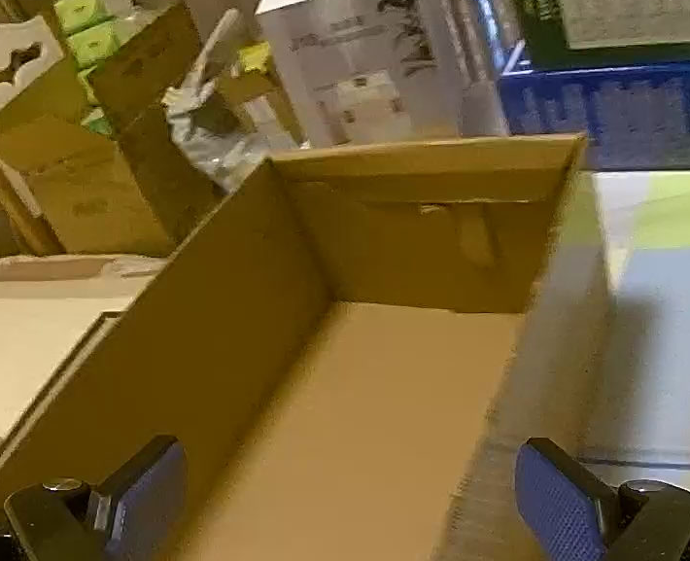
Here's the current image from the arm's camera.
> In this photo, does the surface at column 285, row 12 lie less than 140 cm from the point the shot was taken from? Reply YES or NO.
YES
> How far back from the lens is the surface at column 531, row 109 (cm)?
54.1 cm
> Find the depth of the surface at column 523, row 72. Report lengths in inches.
20.7 in
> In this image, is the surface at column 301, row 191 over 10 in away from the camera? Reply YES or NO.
YES
